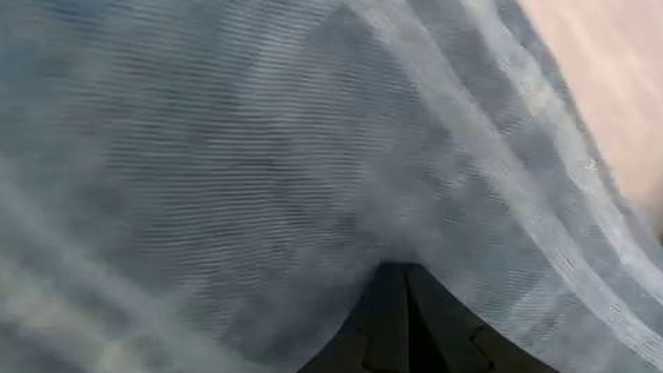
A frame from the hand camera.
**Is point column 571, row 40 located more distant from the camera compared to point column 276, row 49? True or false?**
true

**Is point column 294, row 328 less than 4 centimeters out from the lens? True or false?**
false

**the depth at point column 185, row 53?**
about 8.8 centimeters

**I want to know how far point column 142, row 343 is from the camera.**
about 9.5 centimeters

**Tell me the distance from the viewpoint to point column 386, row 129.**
about 10.4 centimeters

